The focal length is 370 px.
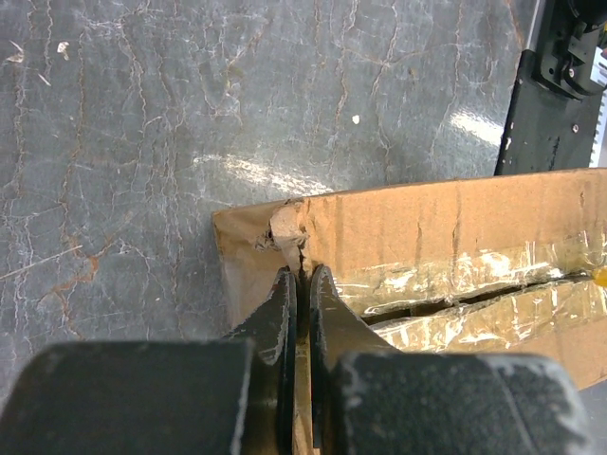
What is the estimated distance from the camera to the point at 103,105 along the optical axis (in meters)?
0.235

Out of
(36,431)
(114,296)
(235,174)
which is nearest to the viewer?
(36,431)

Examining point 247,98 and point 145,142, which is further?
point 247,98

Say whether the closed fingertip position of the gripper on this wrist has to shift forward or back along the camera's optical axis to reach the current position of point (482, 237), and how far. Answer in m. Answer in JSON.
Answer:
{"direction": "forward", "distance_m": 0.019}

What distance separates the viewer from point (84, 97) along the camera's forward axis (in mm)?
231

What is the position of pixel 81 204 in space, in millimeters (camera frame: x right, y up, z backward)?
(-142, 15, -230)

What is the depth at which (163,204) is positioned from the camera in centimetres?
24.7

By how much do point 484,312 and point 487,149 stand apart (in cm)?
22.9

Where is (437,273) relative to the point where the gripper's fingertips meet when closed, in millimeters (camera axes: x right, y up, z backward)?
(59, -1, -16)

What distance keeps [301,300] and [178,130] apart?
0.614 feet

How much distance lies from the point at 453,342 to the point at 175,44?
0.249 meters

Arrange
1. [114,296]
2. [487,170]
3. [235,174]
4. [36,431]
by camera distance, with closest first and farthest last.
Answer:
[36,431], [114,296], [235,174], [487,170]

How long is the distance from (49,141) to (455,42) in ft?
1.086

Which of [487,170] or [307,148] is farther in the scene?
[487,170]

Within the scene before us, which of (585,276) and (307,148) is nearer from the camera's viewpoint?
(585,276)

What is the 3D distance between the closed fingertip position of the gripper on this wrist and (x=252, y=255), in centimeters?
3.4

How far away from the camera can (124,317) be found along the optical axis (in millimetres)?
239

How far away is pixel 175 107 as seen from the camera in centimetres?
25.0

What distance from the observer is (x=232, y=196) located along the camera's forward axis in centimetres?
26.4

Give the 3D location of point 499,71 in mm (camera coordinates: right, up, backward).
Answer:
(182, 150, -352)

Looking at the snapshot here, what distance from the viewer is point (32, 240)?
222 mm

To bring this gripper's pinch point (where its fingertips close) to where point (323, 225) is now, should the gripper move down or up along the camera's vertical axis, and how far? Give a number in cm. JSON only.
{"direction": "up", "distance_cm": 2.0}

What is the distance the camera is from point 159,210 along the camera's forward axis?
0.247 metres

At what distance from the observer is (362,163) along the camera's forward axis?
11.81 inches

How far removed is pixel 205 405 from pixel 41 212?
0.811 ft

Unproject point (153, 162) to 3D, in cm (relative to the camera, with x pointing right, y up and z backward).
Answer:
(-10.3, 4.4, -24.5)

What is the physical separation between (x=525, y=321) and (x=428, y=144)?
0.189 m
